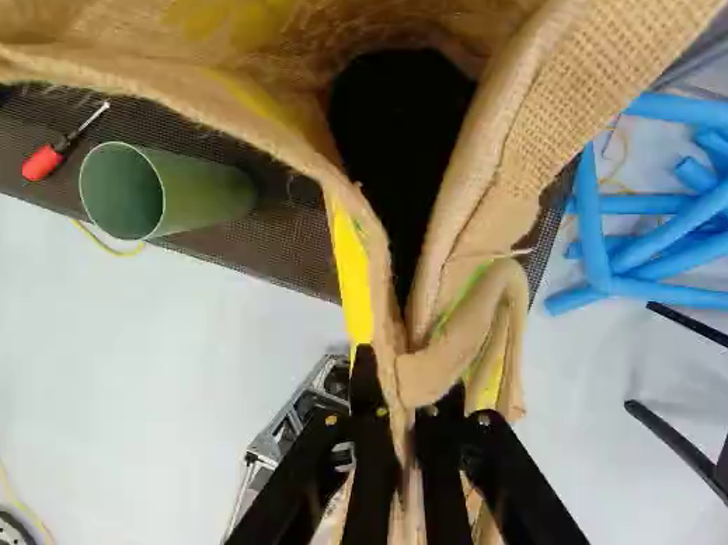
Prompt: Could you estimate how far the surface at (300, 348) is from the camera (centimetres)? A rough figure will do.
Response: around 125 cm

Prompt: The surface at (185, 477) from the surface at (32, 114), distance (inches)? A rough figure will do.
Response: around 58 in

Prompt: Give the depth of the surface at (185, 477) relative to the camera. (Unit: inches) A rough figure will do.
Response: around 58 in

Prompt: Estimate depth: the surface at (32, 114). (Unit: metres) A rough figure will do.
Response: around 0.54 m

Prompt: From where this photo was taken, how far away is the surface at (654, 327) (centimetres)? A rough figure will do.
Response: around 95 cm

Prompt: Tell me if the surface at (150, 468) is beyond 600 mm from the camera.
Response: yep

